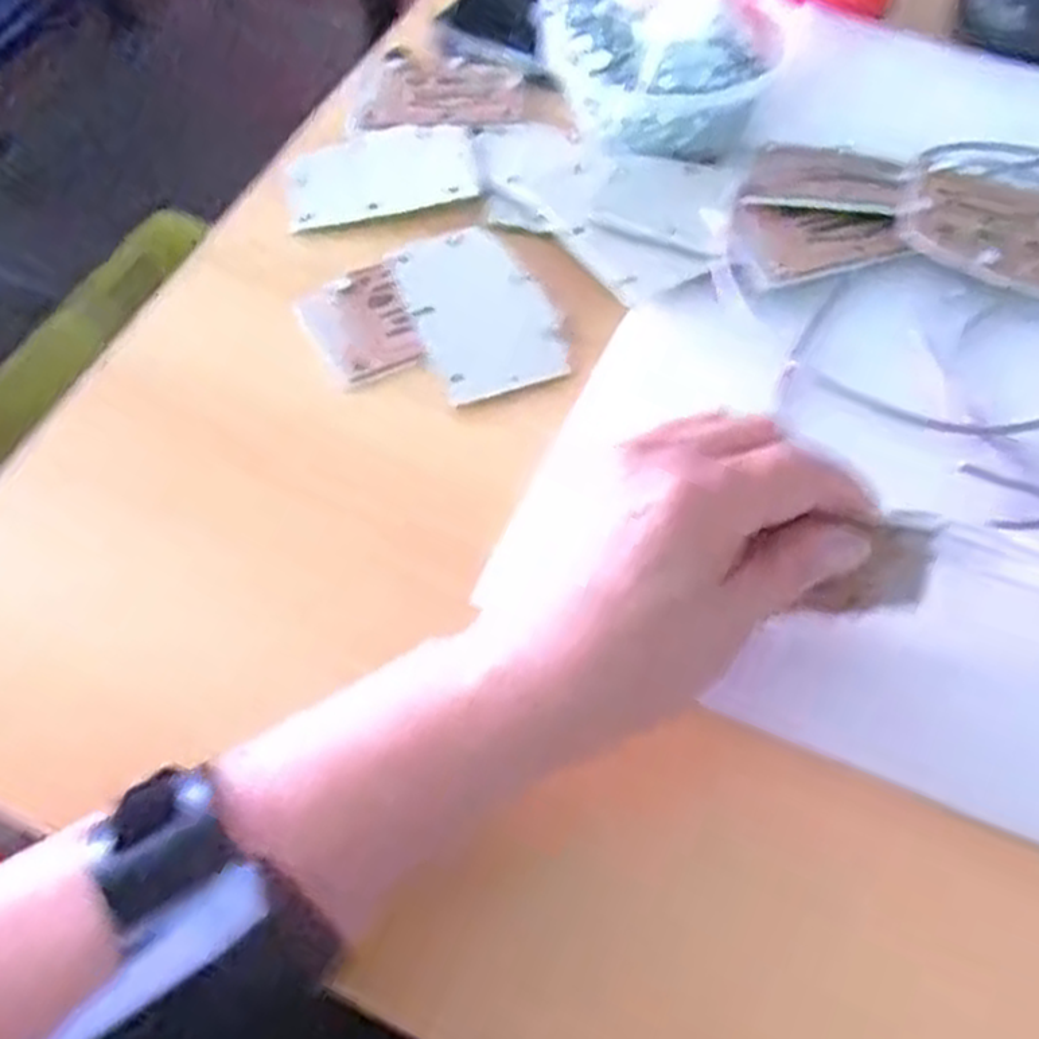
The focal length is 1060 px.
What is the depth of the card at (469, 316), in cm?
43.9
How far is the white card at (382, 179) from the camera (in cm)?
48.6
